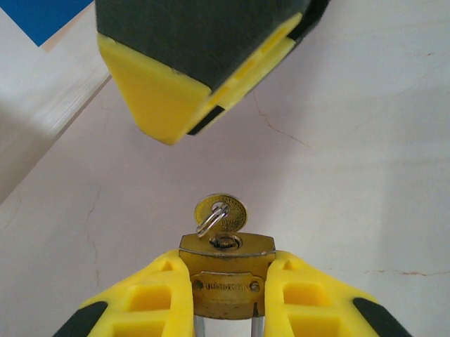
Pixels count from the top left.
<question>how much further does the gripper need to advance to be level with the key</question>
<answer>Around 0.011 meters.</answer>
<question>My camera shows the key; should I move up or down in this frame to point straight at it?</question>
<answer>Up.</answer>
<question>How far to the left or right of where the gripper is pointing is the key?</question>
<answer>Left 0.003 meters.</answer>
